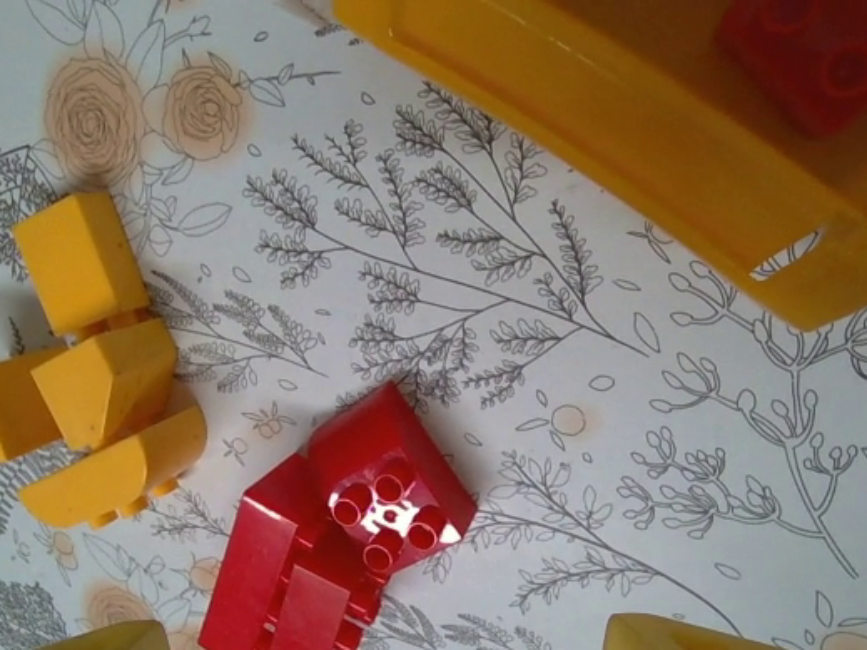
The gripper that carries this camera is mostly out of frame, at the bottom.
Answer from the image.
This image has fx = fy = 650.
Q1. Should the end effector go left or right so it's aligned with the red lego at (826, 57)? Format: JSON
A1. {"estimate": "right"}

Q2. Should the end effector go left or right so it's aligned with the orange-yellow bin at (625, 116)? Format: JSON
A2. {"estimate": "right"}

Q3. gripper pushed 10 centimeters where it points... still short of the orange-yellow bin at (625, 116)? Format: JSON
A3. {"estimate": false}

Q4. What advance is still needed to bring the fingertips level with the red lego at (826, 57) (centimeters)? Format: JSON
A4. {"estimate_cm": 6.3}

